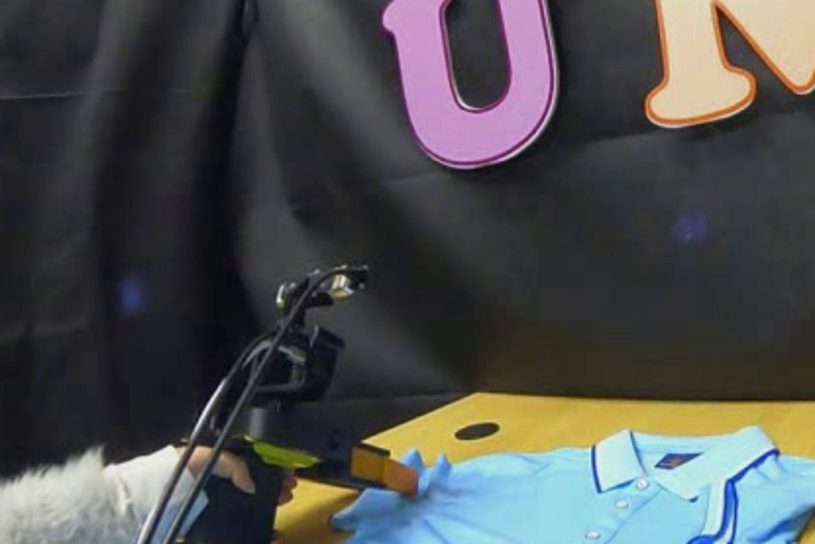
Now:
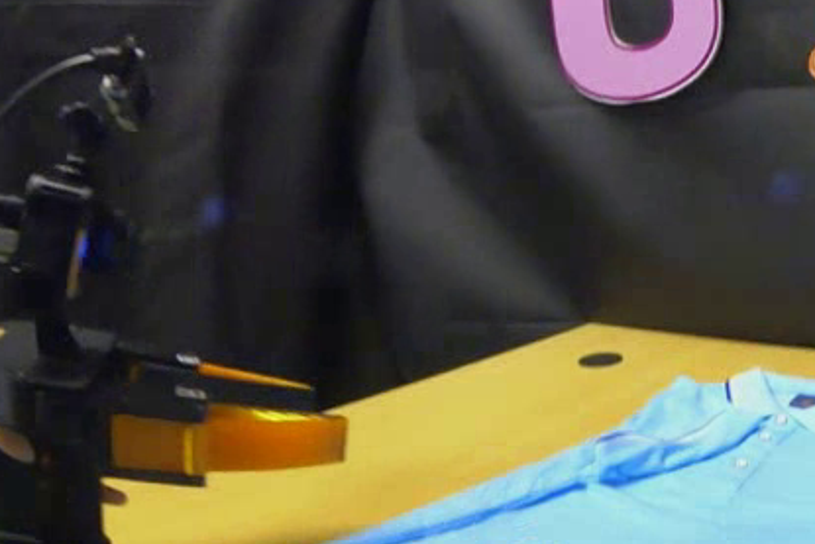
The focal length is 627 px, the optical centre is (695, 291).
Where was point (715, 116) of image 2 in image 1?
[565, 172]
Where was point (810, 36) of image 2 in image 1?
[645, 79]
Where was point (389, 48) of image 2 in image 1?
[256, 125]
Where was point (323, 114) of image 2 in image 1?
[197, 198]
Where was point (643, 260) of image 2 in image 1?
[509, 323]
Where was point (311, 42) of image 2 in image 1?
[181, 125]
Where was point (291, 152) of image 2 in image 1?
[170, 238]
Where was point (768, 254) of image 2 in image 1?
[629, 307]
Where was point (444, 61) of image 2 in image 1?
[306, 136]
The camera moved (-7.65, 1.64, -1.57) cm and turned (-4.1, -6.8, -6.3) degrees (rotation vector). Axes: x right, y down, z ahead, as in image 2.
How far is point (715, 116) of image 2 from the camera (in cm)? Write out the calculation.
Match in image 1: (565, 172)
Lens distortion: too large to triangulate
Depth ≈ 71.7 cm
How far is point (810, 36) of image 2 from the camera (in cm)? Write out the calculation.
Match in image 1: (645, 79)
Lens distortion: too large to triangulate
Depth ≈ 64.1 cm
